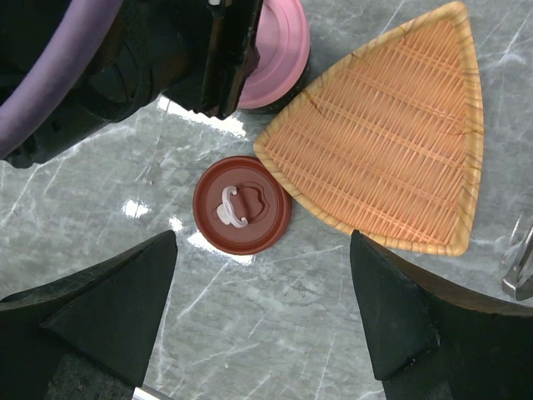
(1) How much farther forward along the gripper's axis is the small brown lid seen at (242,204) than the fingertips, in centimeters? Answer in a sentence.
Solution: Projected onto the approach axis, the distance from the fingertips to the small brown lid seen at (242,204) comes to 15.1 centimeters.
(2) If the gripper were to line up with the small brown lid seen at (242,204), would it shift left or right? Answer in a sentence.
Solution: To reach the small brown lid seen at (242,204), the hand has to go left.
